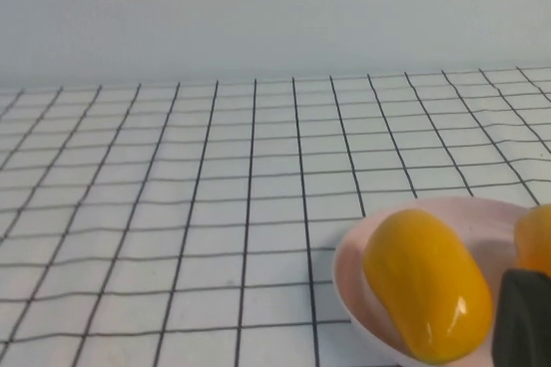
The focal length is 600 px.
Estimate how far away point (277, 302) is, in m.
0.402
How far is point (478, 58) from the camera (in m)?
0.785
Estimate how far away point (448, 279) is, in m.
0.334
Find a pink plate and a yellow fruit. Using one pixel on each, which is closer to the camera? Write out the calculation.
Pink plate: at (482, 220), depth ≈ 46.3 cm
Yellow fruit: at (422, 273), depth ≈ 34.0 cm
Depths: 34.0 < 46.3
Answer: yellow fruit
